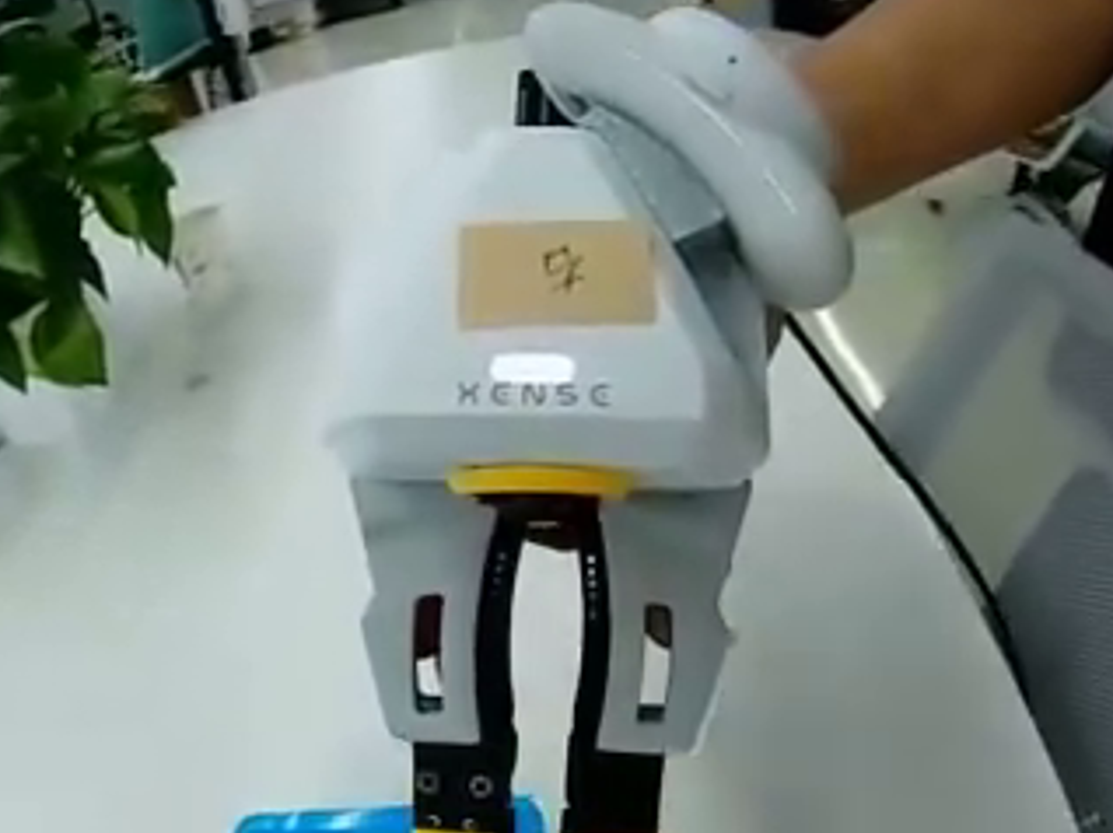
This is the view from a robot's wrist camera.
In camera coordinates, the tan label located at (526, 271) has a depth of 3.6 inches.
